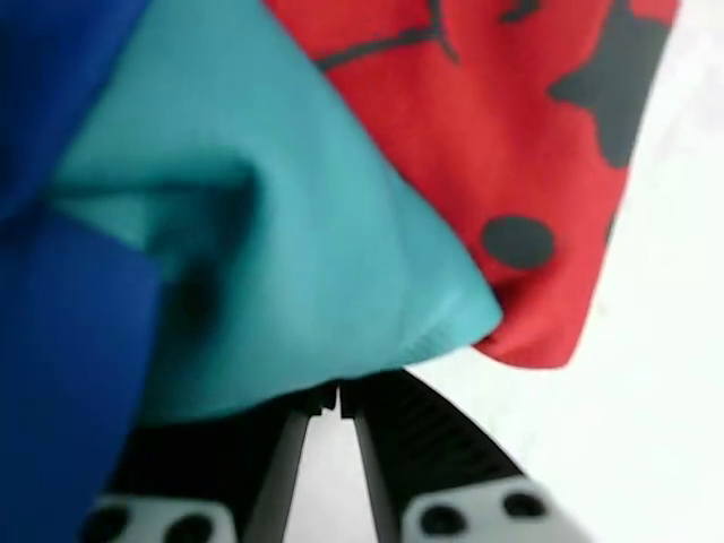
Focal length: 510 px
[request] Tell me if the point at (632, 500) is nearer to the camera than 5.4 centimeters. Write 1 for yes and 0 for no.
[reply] 0
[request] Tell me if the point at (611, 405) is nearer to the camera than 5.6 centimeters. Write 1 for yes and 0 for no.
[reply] 0
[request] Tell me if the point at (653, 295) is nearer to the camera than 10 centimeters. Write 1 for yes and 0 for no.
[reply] 1
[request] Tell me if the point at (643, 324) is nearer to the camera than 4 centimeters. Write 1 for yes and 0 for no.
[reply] 0
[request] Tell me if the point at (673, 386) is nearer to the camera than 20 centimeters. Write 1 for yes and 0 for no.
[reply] 1
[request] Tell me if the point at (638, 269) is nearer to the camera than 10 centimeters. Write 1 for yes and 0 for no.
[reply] 1
